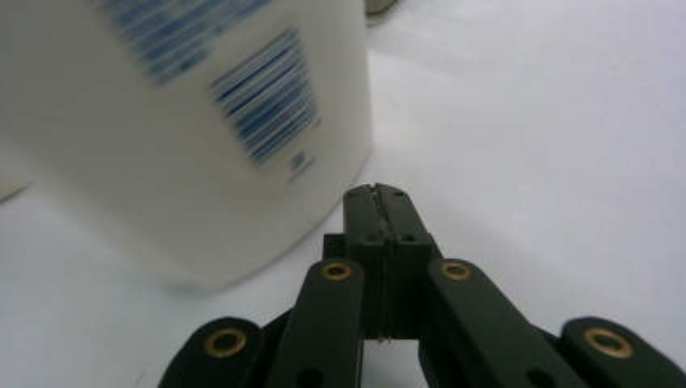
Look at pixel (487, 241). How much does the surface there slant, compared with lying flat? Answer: 0 deg
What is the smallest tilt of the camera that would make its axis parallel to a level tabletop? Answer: 60 deg
